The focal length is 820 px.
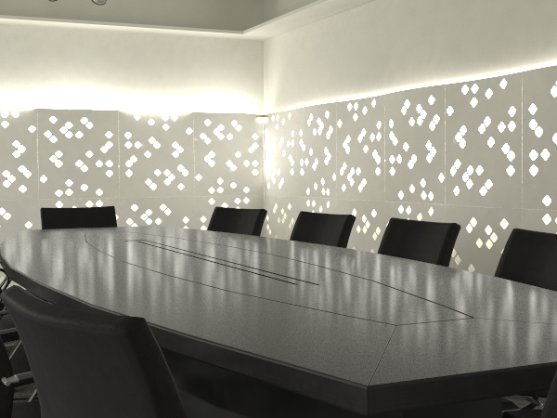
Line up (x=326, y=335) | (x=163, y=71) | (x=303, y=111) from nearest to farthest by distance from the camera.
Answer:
(x=326, y=335) → (x=303, y=111) → (x=163, y=71)

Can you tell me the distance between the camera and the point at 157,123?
6.27m

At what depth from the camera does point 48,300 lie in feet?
6.78

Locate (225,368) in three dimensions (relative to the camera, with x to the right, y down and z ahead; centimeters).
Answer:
(-9, 26, 136)

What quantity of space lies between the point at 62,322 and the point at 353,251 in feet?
6.28

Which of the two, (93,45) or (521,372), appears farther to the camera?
(93,45)

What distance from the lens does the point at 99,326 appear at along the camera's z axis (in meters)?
1.07

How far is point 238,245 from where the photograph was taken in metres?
3.20

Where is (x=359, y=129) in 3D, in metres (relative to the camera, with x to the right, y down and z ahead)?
(0.52, -0.51, 5.31)

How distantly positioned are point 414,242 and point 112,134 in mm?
3510

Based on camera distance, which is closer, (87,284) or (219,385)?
(219,385)

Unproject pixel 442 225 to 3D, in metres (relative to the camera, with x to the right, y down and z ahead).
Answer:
(0.60, 0.06, 3.02)

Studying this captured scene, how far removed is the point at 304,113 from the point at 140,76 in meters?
1.36

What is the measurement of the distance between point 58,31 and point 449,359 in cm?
538

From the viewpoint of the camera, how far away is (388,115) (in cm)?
498

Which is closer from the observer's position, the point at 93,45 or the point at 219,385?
the point at 219,385

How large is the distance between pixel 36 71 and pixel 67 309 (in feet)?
17.0

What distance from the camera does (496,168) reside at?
411 centimetres

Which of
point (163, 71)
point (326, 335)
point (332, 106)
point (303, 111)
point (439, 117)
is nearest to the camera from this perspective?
point (326, 335)

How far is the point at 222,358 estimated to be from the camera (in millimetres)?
1363

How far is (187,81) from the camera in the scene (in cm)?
649

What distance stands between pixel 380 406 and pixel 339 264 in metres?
1.44

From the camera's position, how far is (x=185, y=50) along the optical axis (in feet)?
21.2
